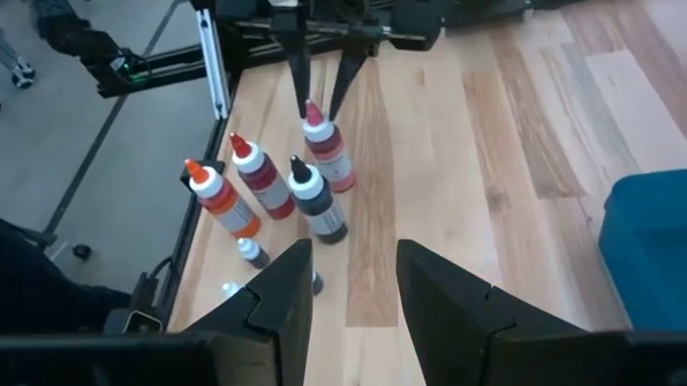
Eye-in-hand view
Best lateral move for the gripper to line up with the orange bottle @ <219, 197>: left.
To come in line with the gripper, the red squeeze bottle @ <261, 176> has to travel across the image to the right.
